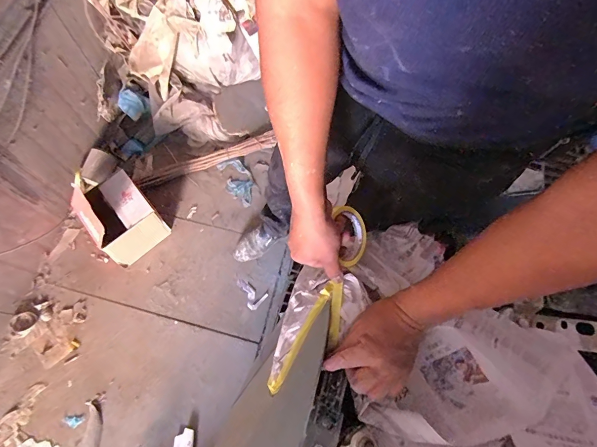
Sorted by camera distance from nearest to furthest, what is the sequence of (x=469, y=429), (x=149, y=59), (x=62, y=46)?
(x=469, y=429), (x=62, y=46), (x=149, y=59)

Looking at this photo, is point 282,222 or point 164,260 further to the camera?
point 164,260

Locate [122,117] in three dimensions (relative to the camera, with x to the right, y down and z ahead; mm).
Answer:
(-795, -476, 1523)

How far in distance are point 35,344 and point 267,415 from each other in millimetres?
1180

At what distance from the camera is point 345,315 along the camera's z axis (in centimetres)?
55.8

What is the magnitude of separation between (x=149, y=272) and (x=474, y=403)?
1.156m

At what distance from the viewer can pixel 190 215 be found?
1398 millimetres

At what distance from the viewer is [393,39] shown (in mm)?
302

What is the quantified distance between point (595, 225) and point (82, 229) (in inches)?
61.65

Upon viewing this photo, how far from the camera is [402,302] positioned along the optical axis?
49.0 centimetres

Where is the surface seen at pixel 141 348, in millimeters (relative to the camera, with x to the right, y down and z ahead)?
(-576, 454, 1240)

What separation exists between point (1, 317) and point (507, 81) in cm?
157.6

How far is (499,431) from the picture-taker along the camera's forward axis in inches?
19.35

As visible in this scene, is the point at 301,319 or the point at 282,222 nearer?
the point at 301,319

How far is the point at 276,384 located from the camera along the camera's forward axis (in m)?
0.530

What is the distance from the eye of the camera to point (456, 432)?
0.504 m

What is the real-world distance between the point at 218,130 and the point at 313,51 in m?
1.183

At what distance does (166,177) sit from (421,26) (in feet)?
4.369

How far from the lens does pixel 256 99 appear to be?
4.953 feet

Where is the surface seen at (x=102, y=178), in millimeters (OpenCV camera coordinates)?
(-787, -179, 1352)

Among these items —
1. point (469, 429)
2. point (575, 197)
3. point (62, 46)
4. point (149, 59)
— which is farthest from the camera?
point (149, 59)

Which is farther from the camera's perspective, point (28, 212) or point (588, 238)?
point (28, 212)

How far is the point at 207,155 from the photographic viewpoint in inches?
58.39
